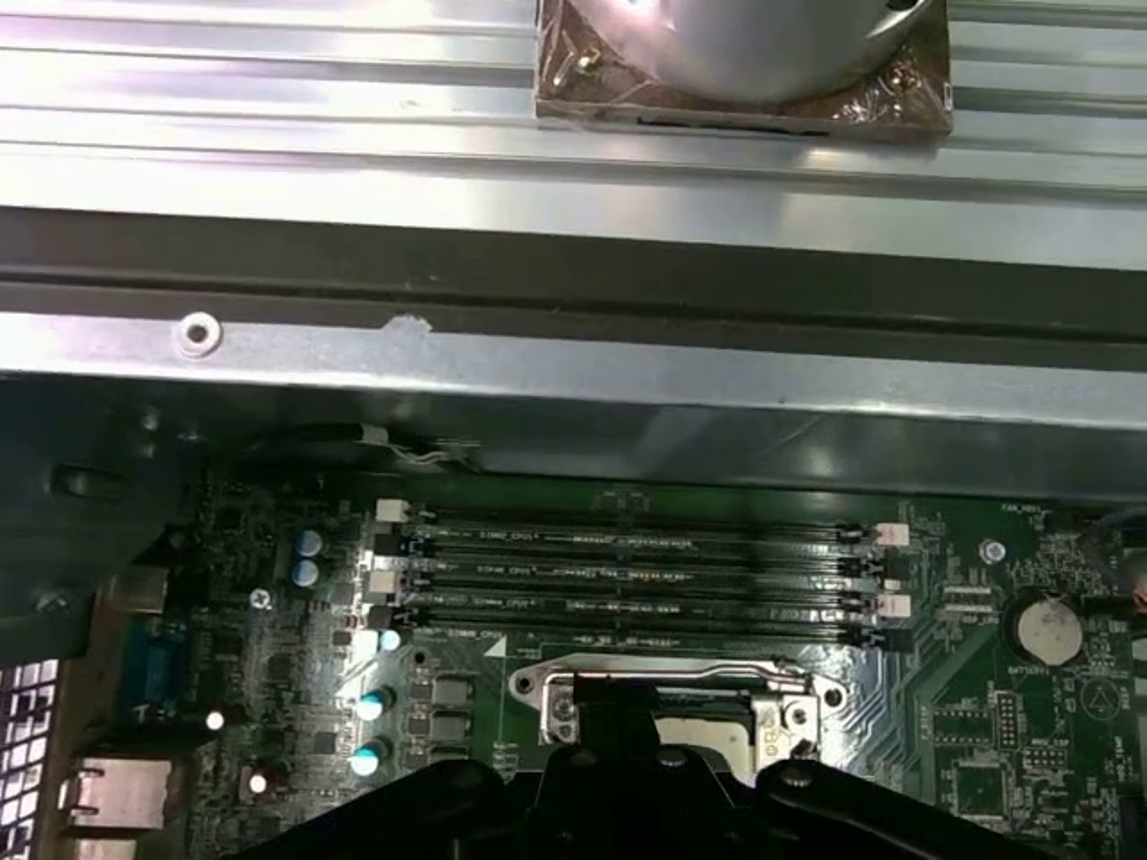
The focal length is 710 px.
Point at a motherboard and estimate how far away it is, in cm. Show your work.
Location: (361, 631)
Opposite edges: (126, 666), (1131, 664)
Apparent size = sqrt((1131 - 126)**2 + (666 - 664)**2) = 1005 px
Actual size ~ 31.0 cm
Depth = focal length * actual size / apparent size = 710 * 31.0 / 1005 = 21.9 cm
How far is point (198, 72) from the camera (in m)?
0.27
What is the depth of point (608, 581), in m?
0.22
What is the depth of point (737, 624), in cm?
22.1
